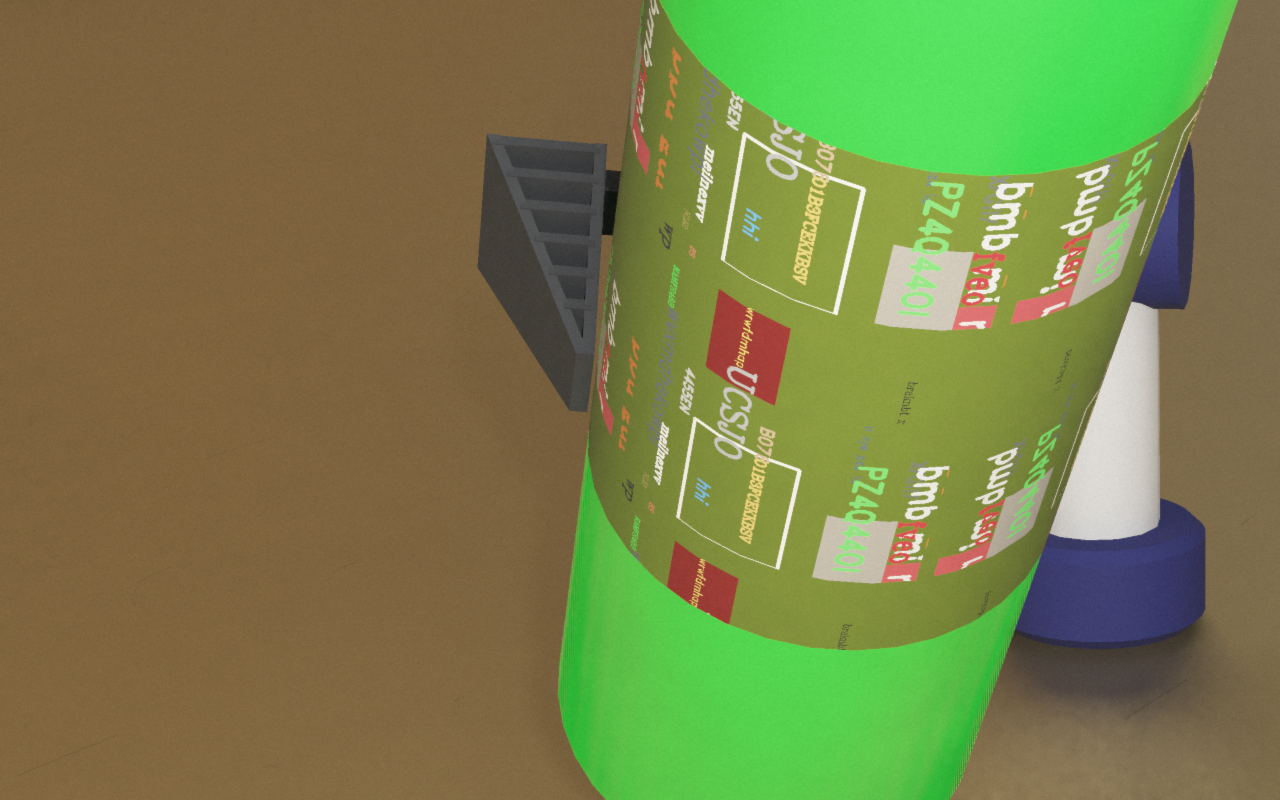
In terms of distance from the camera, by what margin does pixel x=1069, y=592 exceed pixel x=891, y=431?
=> 0.449 m.
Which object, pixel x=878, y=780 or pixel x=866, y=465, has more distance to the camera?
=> Pixel x=878, y=780.
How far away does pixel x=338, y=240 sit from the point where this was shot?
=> 1.609 m.
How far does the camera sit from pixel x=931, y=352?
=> 0.382 m.
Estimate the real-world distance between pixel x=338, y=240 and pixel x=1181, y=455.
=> 0.703 m.
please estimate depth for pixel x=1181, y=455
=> 1.060 m.
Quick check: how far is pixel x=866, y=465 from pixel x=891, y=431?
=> 0.009 m.
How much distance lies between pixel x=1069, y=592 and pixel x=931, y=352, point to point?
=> 0.479 m.
